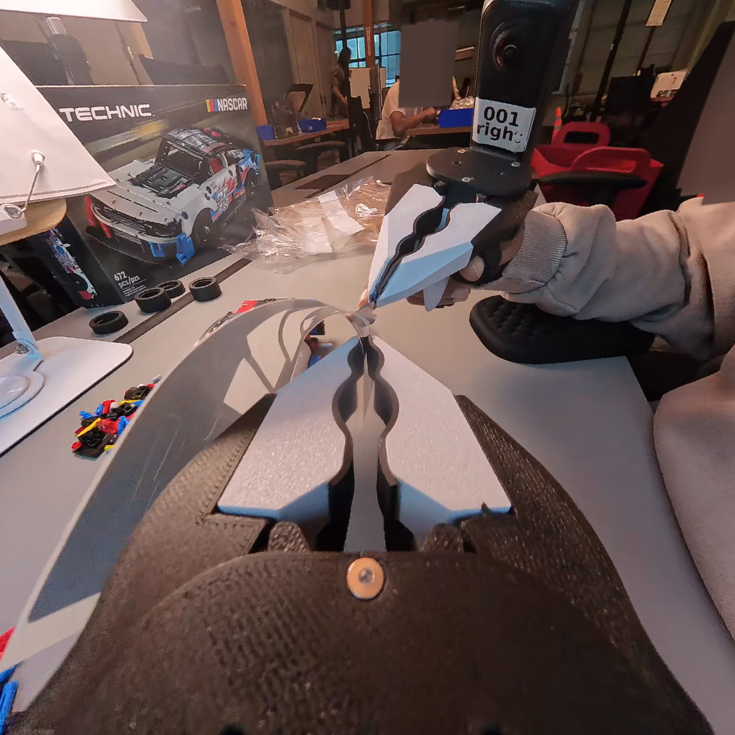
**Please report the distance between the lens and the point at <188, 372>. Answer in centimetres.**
Roughly 10.3 centimetres

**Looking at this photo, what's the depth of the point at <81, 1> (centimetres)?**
Roughly 40.1 centimetres

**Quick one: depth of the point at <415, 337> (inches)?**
Roughly 14.7 inches

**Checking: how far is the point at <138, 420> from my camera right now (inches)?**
Roughly 3.6 inches

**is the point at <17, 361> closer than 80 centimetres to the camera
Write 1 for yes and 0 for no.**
1

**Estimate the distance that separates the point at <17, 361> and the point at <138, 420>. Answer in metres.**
Roughly 0.461 metres

